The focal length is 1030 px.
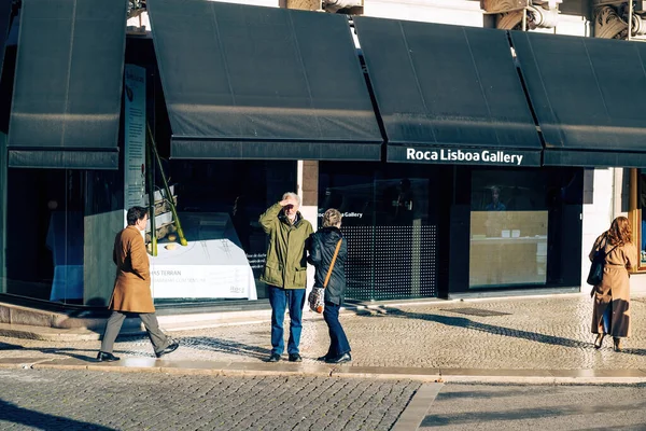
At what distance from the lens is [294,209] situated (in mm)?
11000

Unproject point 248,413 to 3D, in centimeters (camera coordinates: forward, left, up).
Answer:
(874, 64, -168)

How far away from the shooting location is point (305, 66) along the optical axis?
44.3 feet

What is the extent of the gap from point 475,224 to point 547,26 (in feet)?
10.8

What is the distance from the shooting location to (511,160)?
47.2ft

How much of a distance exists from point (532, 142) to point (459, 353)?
13.7ft

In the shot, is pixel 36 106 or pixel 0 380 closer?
pixel 0 380

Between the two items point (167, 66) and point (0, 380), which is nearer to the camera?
point (0, 380)

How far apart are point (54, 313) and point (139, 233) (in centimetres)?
302

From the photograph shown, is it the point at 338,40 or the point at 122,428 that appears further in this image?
the point at 338,40

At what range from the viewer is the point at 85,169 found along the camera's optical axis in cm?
1260

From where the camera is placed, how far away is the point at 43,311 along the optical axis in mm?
13289

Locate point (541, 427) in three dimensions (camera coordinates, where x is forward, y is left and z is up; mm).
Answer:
(8320, -1767, -1715)

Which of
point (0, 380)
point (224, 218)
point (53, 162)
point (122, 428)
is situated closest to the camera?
point (122, 428)

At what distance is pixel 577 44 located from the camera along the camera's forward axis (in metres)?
15.6

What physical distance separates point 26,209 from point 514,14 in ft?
25.5

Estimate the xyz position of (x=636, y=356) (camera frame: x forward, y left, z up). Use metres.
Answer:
(11.67, -3.57, -1.60)

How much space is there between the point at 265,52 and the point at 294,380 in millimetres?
4915

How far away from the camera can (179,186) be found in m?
14.0

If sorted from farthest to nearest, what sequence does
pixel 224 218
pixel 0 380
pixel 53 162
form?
pixel 224 218 → pixel 53 162 → pixel 0 380

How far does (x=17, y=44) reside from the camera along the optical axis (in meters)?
12.2

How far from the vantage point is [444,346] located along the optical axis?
12102 mm

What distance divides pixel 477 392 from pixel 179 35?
19.6ft
